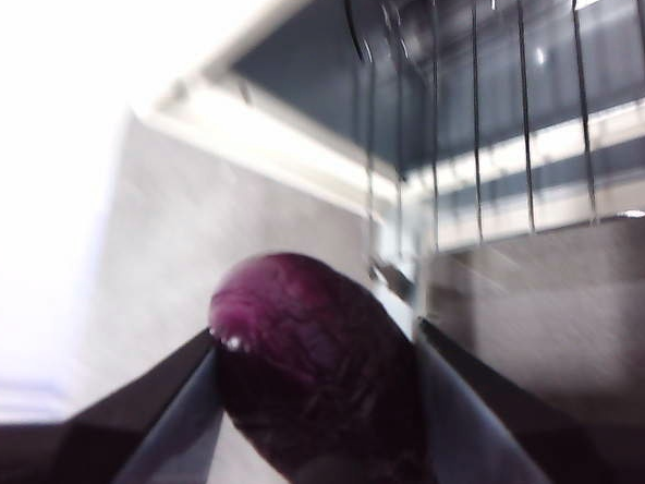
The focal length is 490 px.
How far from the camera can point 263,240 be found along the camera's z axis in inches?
18.96

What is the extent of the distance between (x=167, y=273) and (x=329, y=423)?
554mm

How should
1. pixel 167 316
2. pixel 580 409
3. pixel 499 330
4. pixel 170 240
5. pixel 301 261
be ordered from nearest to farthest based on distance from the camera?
pixel 301 261 < pixel 580 409 < pixel 499 330 < pixel 167 316 < pixel 170 240

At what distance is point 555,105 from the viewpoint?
26.1 centimetres

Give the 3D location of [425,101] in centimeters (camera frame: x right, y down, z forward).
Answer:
(6.6, -9.0, 31.4)

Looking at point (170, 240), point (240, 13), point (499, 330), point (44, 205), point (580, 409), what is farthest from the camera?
point (44, 205)

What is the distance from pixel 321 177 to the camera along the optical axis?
27.5 cm

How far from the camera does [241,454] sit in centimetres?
42.6

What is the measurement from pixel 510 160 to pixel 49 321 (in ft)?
2.649

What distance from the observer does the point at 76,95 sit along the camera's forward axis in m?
0.875

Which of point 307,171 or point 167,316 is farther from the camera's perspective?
point 167,316

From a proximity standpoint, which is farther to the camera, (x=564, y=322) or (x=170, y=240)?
(x=170, y=240)

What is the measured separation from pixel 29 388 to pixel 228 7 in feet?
2.609

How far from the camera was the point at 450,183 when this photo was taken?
0.274 m

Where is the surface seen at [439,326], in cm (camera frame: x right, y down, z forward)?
(7.4, 5.3, 31.0)

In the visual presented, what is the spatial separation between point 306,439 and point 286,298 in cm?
3.0

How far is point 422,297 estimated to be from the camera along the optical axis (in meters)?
0.325

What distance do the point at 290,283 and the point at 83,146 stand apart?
3.256ft

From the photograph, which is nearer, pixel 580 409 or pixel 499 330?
pixel 580 409

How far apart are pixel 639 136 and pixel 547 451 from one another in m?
0.193

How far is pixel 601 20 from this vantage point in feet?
0.822

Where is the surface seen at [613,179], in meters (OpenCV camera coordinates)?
(0.143, -0.031, 0.241)

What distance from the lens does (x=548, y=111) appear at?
263 mm
